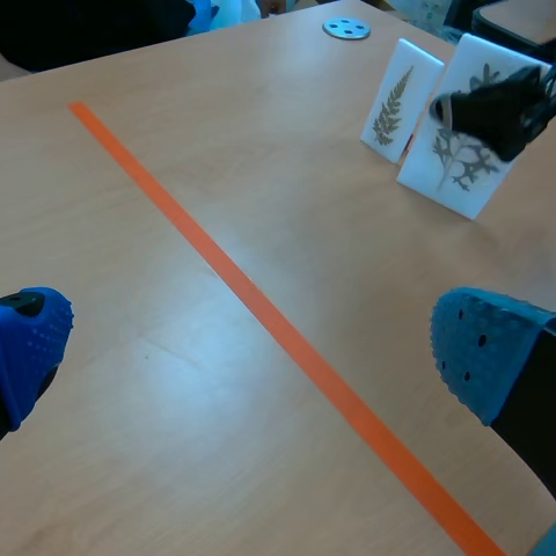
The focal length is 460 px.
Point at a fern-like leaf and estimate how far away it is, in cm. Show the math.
Position in the image: (396, 93)
Edges: (379, 141), (413, 66)
Size in the image = sqrt((413 - 379)^2 + (141 - 66)^2) = 82 px
Real size: about 8.3 cm
Distance from the camera = focal length * real size / size in the image = 460 * 8.3 / 82 = 46.6 cm
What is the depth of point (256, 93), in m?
0.588
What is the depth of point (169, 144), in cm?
50.6
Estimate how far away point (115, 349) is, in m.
0.340
